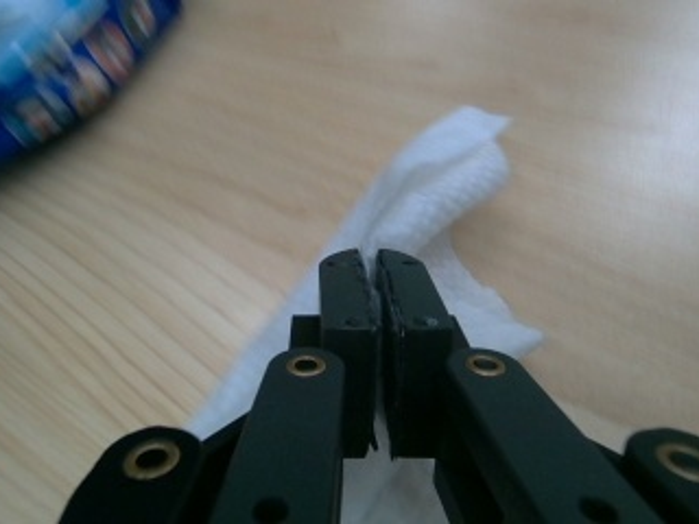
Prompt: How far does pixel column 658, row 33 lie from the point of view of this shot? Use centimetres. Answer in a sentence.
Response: Along the camera's viewing axis, pixel column 658, row 33 is 20.6 centimetres out.

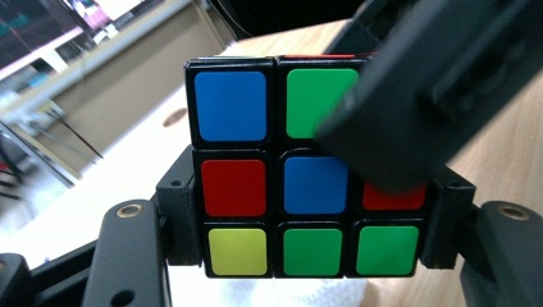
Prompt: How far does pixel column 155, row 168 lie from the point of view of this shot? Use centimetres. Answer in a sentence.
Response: Along the camera's viewing axis, pixel column 155, row 168 is 35.6 centimetres out.

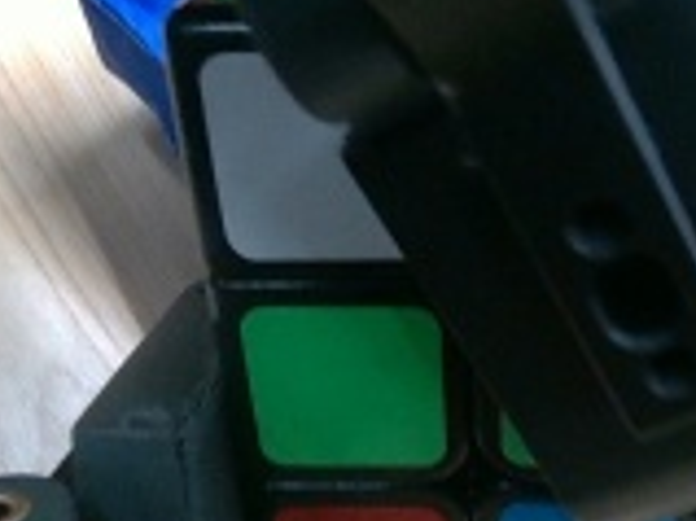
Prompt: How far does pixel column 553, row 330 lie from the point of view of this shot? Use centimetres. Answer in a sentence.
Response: Along the camera's viewing axis, pixel column 553, row 330 is 7.0 centimetres out.

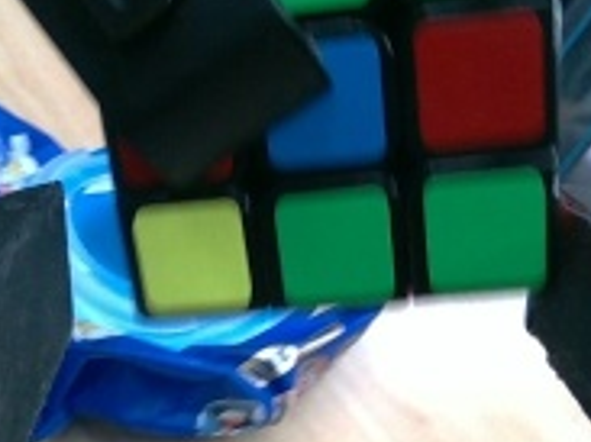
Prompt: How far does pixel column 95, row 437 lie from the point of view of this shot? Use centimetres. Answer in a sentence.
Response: Along the camera's viewing axis, pixel column 95, row 437 is 20.0 centimetres out.

